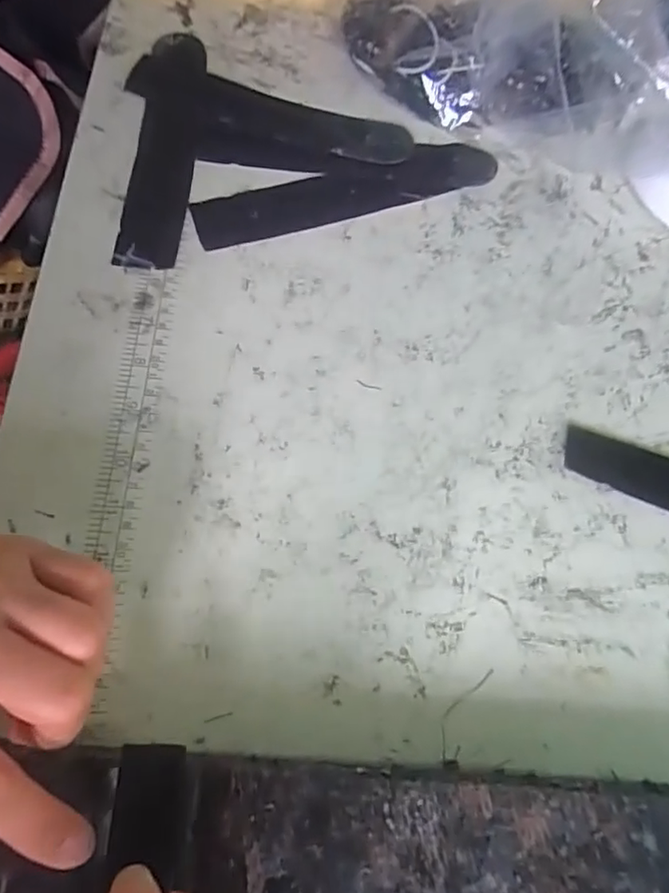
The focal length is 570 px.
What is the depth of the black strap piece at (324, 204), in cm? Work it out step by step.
Edges: (197, 231), (491, 154)
Real size: about 18.5 cm
Apparent size = sqrt((491 - 197)^2 + (231 - 154)^2) = 304 px
Depth = focal length * real size / apparent size = 570 * 18.5 / 304 = 34.7 cm
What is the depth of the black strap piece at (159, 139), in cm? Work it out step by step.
Edges: (169, 35), (144, 268)
Real size: about 14.6 cm
Apparent size = sqrt((169 - 144)^2 + (268 - 35)^2) = 234 px
Depth = focal length * real size / apparent size = 570 * 14.6 / 234 = 35.6 cm
